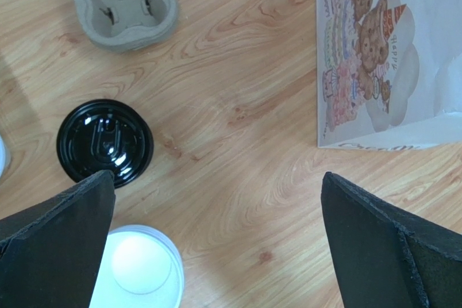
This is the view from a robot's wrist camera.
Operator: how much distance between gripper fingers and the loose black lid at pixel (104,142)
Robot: 245 mm in a straight line.
